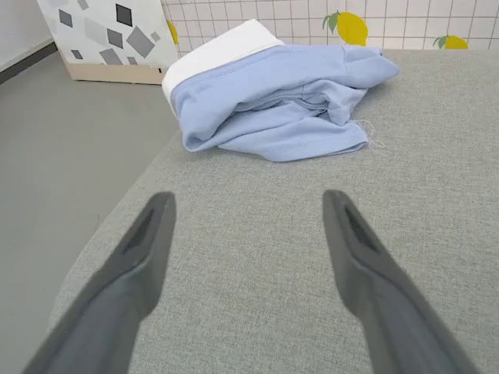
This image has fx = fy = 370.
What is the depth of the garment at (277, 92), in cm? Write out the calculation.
True size: about 20.4 cm
Edges: (164, 78), (358, 102)
Size in pixels = sqrt((358 - 164)^2 + (102 - 78)^2) = 195 px
Distance = focal length * true size / size in pixels = 370 * 20.4 / 195 = 38.7 cm
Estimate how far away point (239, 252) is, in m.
0.297
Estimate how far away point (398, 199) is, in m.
0.298
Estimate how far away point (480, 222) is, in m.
0.268
